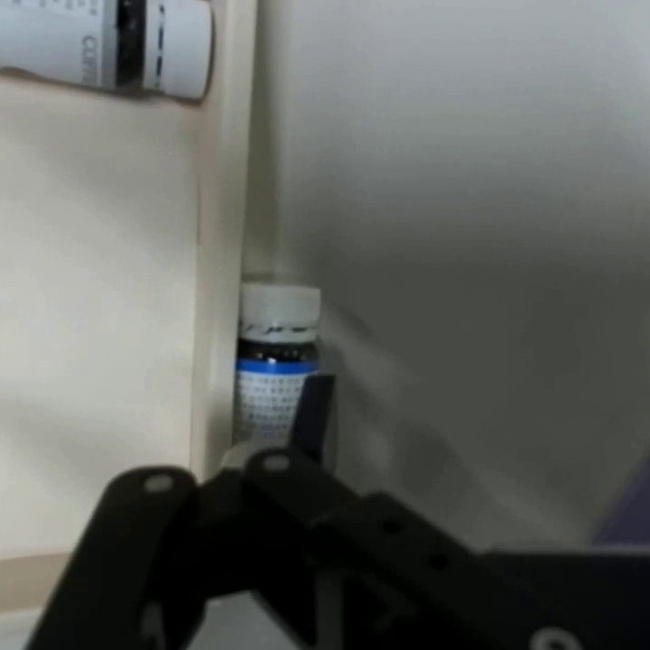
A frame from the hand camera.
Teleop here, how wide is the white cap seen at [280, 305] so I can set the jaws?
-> 2.0 cm
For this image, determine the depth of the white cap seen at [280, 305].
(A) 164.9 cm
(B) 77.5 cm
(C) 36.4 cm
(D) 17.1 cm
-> (D) 17.1 cm
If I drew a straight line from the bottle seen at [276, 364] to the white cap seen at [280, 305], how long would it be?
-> 1.5 cm
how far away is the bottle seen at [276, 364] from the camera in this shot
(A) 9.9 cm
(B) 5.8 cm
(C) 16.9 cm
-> (C) 16.9 cm
